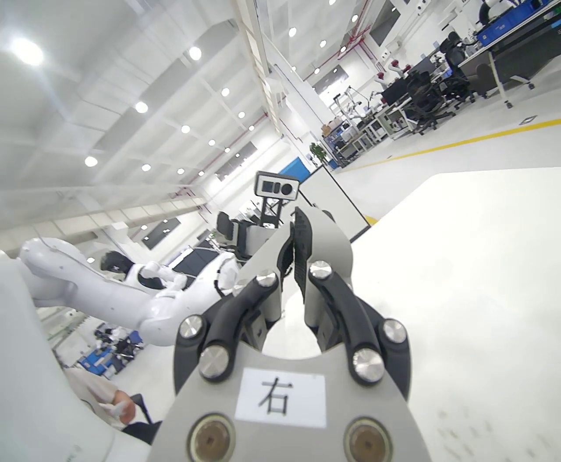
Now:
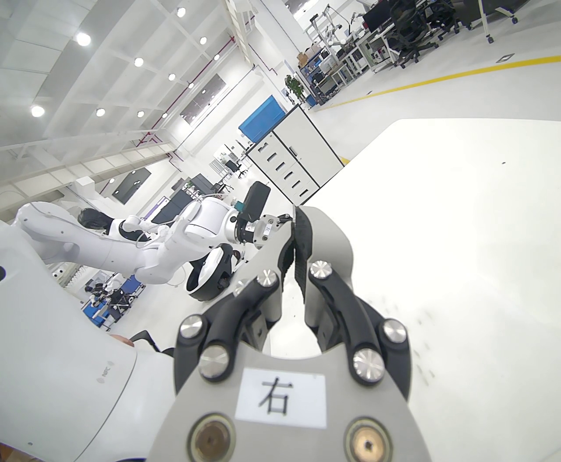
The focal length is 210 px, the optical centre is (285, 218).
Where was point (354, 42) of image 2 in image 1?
[373, 115]
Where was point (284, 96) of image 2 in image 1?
[308, 160]
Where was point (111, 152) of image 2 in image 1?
[148, 201]
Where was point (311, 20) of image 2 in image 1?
[334, 98]
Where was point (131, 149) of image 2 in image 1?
[166, 200]
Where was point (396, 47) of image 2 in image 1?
[414, 117]
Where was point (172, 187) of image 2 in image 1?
[198, 237]
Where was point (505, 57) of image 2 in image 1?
[528, 120]
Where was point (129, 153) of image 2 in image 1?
[164, 204]
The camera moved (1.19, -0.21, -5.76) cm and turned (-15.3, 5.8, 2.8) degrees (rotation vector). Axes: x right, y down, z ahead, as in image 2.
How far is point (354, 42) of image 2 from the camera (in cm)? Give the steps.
In image 1: (373, 115)
Lens distortion: too large to triangulate
Depth: about 480.2 cm
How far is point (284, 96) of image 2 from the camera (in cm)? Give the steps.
In image 1: (308, 160)
Lens distortion: small
Without the rotation = (308, 160) rotated by (15.3, -5.8, -2.8) degrees = (283, 93)
Disparity in y = 93 - 96 = -3 px, too small to triangulate
Depth: about 612.0 cm
